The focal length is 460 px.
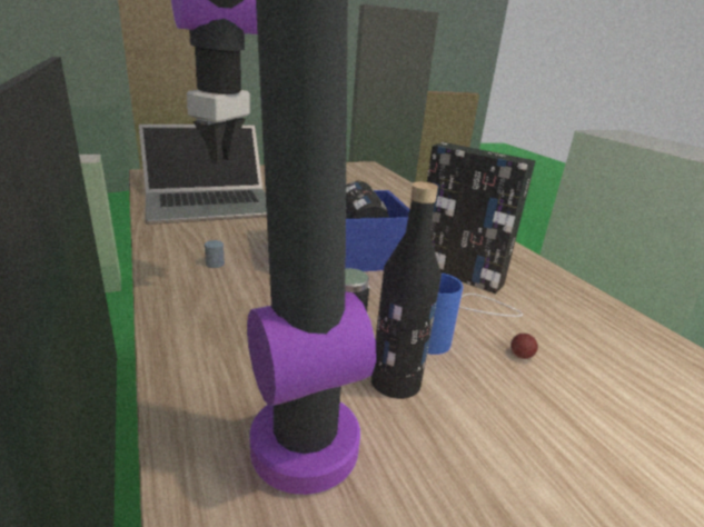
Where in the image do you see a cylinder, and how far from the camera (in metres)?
(214, 254), 0.948 metres

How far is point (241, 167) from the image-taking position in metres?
1.423

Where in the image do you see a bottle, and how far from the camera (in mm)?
[407,302], 582 mm

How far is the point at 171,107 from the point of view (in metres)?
1.938

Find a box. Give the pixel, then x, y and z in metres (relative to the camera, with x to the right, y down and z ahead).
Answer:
(477, 211), at (0.250, -0.103, 0.915)

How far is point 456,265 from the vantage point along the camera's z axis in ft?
3.221

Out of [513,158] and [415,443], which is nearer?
[415,443]

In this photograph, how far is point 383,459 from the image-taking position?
55.5 centimetres

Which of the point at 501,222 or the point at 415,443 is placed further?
the point at 501,222

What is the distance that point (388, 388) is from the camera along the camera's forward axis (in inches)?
25.46

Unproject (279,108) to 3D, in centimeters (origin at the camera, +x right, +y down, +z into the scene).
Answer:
(-6.0, -12.8, 38.1)

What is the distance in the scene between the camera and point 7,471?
52.0 centimetres

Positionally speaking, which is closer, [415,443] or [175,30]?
[415,443]

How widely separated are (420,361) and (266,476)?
0.250 meters

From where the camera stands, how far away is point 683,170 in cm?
189.1

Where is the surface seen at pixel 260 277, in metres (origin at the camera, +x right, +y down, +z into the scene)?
(-0.187, 0.029, 0.942)

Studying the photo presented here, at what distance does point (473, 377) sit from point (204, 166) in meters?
1.039

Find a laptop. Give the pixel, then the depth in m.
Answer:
(198,180), 1.373 m

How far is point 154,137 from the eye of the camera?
52.98 inches

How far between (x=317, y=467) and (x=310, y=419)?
55 millimetres

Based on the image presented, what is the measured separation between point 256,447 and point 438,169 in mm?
645
